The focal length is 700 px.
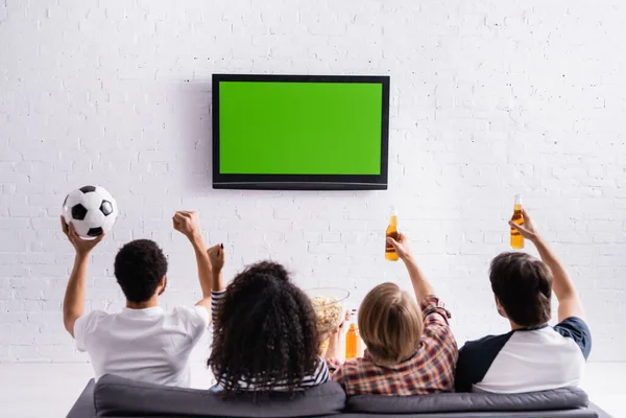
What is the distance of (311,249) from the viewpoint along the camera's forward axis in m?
4.34

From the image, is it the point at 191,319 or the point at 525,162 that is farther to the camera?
the point at 525,162

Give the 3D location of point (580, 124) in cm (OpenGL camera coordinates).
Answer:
(166, 52, -436)

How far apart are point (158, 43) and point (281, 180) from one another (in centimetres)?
109

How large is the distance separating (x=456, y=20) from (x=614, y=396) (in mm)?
2364

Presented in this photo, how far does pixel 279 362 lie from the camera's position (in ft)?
6.20

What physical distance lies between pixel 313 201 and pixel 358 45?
3.21 ft

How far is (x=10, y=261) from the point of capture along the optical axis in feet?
14.0

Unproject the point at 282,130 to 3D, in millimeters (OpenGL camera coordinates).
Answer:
(-184, 470, -4195)

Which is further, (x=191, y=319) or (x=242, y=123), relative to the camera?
(x=242, y=123)

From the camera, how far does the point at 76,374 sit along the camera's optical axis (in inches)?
164

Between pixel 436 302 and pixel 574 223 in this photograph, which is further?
pixel 574 223

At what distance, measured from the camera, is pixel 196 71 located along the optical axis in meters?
4.22

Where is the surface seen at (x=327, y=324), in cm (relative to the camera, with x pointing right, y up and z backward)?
(5, -39, -240)

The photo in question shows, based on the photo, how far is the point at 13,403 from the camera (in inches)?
146

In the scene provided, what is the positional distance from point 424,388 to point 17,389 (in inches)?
107

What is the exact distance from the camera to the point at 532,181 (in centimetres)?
438

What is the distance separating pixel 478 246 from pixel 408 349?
2452mm

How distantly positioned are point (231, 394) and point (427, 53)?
2.92m

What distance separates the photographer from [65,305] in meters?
2.41

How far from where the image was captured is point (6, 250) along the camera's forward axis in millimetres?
4246
